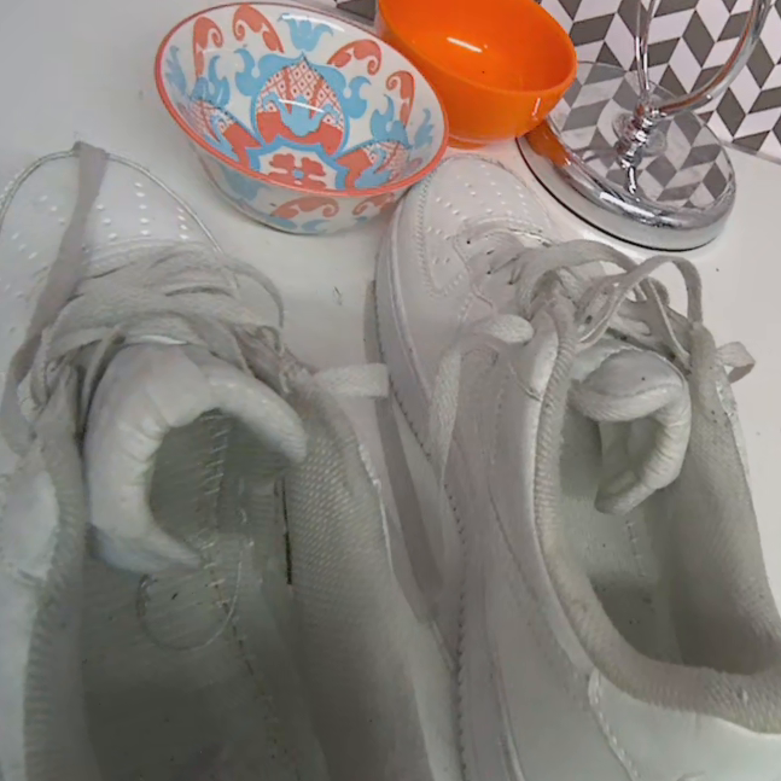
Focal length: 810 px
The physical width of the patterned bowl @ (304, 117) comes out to 5.0 inches.
